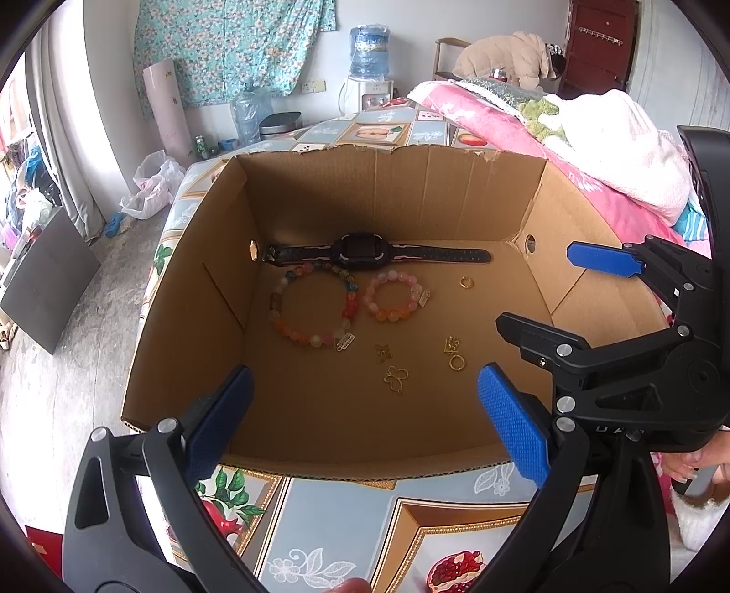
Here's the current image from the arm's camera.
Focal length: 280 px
- what is distance of point (593, 237) to the camera
- ~7.0 in
- I need to know which of point (464, 121) and point (284, 500) is farther from the camera.
- point (464, 121)
- Point (194, 85) to point (464, 121), how far?
- ~69.2 in
- Of point (317, 55) and point (521, 490), which sits deeper in the scene?
- point (317, 55)
- Give me the depth of point (194, 85).
- ~47.4 in
- Tell me the distance from the viewpoint to point (156, 142).
- ~49.5 in
